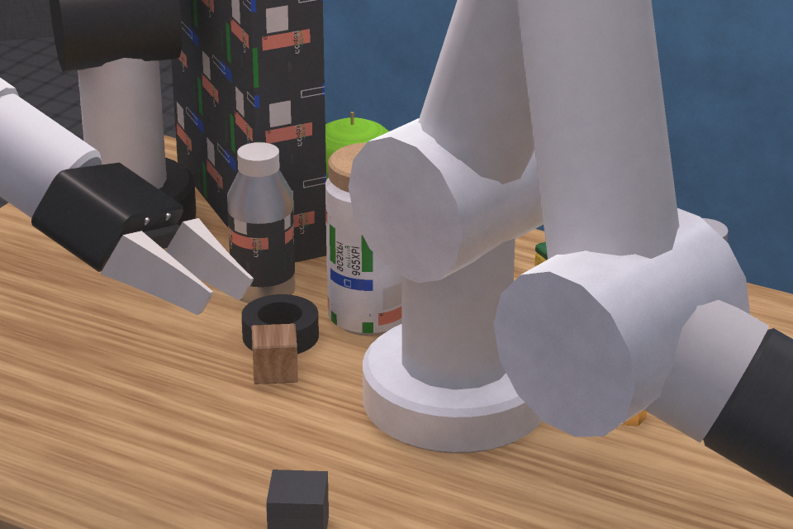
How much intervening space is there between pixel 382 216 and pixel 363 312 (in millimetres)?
171

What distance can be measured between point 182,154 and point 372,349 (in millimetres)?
373

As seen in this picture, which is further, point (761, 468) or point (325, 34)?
point (325, 34)

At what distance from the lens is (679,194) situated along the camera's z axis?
1837 mm

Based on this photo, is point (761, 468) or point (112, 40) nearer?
point (761, 468)

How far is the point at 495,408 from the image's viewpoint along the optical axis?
1.250m

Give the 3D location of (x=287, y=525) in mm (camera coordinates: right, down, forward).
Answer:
(-65, 157, 1167)

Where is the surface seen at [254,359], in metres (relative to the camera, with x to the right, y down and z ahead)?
(-0.097, 0.065, 1.324)

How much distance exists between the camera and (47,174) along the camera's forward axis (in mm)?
1141

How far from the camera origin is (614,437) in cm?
127.9

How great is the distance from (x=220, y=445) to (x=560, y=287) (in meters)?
0.344

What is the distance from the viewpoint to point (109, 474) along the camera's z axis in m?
1.243

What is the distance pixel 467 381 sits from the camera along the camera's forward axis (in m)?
1.264

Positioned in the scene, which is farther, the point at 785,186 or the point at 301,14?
the point at 785,186

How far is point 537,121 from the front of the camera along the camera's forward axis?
1.060m

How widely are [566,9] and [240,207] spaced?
41.8 cm

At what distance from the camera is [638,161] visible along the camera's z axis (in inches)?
40.78
